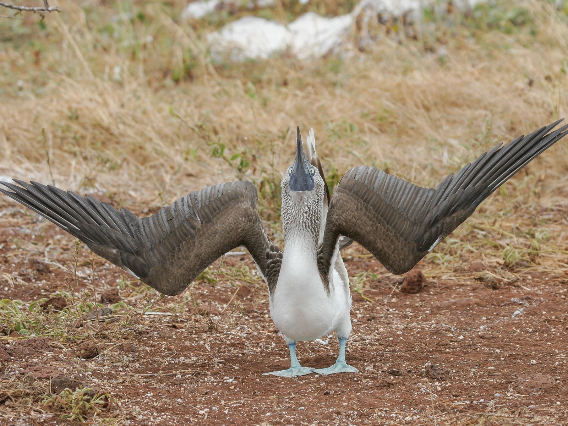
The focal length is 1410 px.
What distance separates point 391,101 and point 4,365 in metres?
9.74

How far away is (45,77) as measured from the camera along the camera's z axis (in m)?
20.4

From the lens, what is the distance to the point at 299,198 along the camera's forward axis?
828 centimetres

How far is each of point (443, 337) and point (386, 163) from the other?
4.09 metres

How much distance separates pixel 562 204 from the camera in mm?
13357

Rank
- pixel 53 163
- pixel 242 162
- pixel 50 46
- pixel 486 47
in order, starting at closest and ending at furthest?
pixel 242 162, pixel 53 163, pixel 486 47, pixel 50 46

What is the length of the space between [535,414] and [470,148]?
23.0 ft

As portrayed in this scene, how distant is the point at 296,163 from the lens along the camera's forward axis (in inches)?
315

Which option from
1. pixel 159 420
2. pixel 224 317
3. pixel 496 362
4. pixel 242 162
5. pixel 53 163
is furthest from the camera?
pixel 53 163

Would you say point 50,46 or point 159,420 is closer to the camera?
point 159,420

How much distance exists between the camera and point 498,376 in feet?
25.7

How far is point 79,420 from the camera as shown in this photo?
22.3 ft

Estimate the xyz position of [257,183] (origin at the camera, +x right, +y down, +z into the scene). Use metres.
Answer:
(-0.25, -0.28, 13.29)

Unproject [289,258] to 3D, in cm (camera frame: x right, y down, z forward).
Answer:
(3, 25, 788)

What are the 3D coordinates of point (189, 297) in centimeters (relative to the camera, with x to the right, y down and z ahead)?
(-71, 63, 1055)

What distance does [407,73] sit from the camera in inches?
712

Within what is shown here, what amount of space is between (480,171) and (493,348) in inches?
51.8

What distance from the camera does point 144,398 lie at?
7452 millimetres

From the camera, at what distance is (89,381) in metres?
7.63

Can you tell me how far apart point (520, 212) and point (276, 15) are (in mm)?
10790

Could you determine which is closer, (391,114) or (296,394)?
(296,394)

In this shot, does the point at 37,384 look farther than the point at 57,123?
No

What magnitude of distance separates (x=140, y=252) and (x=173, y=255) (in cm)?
22
